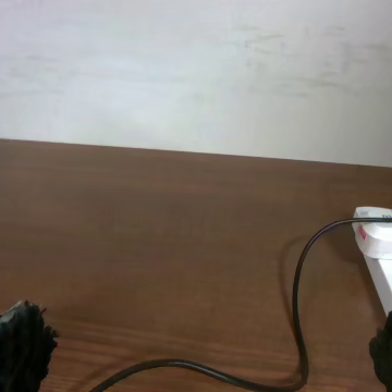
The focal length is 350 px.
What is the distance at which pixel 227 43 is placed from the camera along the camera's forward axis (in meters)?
0.537

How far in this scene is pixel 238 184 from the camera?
0.526 meters

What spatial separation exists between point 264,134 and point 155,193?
222 mm

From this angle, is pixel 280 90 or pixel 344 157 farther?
pixel 344 157

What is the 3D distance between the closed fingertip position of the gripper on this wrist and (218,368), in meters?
0.196

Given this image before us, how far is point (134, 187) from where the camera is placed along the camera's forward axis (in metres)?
0.515

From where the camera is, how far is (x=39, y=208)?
46.4 cm

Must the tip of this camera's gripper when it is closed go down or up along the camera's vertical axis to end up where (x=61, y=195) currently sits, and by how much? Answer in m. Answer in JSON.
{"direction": "up", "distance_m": 0.035}

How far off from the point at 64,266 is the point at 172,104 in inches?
13.15

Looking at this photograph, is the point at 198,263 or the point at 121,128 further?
the point at 121,128

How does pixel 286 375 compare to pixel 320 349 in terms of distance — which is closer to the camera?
pixel 286 375

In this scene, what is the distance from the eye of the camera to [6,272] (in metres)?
0.357

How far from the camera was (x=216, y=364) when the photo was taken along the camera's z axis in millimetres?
269

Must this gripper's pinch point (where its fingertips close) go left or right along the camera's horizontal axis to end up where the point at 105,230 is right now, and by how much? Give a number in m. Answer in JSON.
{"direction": "left", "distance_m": 0.111}

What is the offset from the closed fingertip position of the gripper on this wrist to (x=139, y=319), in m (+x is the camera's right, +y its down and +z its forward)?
(-0.053, 0.072, 0.212)

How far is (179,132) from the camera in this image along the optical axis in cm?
61.7

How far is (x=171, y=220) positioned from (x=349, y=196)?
10.32 inches

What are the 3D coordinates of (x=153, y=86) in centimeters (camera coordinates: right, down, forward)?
(-6.8, -18.0, 58.4)

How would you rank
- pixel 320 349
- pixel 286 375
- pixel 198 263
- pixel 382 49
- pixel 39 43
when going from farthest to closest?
1. pixel 39 43
2. pixel 382 49
3. pixel 198 263
4. pixel 320 349
5. pixel 286 375

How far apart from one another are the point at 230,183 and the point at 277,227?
123 millimetres

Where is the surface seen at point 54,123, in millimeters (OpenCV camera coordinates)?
(-250, -129, 642)

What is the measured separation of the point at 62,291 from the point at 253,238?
20.9cm

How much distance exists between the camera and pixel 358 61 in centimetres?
52.2

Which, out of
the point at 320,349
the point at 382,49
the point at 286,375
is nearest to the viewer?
the point at 286,375

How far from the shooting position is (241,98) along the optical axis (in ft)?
1.880

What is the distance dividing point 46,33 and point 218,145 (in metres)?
0.327

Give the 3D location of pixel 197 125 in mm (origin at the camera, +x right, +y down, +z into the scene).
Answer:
(4, -120, 607)
